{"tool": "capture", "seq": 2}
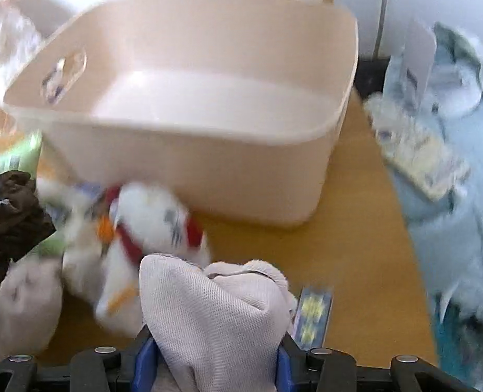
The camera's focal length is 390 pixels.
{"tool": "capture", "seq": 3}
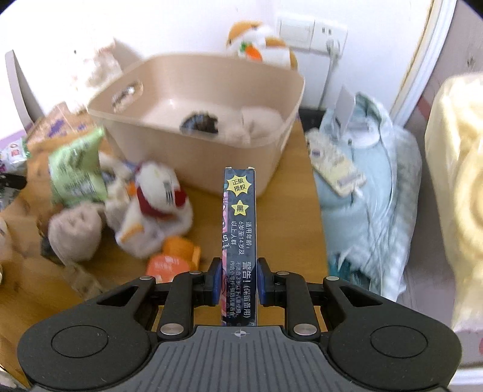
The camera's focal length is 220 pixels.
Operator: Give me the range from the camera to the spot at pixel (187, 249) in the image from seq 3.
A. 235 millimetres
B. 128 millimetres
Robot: A. 235 millimetres
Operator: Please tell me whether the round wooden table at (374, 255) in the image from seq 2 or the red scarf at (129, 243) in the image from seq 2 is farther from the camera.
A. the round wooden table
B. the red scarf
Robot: A. the round wooden table
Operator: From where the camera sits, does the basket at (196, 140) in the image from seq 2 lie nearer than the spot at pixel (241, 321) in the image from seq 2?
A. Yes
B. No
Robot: B. No
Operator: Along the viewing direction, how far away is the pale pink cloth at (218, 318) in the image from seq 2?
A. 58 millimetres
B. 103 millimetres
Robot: B. 103 millimetres
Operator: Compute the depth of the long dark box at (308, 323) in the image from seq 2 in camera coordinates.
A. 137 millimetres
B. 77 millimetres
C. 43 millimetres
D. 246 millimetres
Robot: D. 246 millimetres
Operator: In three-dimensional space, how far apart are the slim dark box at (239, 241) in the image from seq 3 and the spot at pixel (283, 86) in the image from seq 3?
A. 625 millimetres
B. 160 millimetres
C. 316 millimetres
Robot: C. 316 millimetres
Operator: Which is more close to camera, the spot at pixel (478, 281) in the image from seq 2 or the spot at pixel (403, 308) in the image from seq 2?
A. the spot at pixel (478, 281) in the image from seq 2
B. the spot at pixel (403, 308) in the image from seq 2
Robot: B. the spot at pixel (403, 308) in the image from seq 2
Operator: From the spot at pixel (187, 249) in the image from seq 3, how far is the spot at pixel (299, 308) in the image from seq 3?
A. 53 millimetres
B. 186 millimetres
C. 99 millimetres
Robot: B. 186 millimetres
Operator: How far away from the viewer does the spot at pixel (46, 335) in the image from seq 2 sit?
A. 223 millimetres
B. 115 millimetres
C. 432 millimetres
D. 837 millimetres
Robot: A. 223 millimetres
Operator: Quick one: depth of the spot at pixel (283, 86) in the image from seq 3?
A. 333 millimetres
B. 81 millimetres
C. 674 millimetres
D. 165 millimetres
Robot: A. 333 millimetres
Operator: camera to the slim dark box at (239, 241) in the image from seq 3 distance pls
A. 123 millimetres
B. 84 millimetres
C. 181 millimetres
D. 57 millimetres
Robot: A. 123 millimetres
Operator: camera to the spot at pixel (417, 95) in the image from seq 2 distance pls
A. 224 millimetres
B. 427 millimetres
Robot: B. 427 millimetres
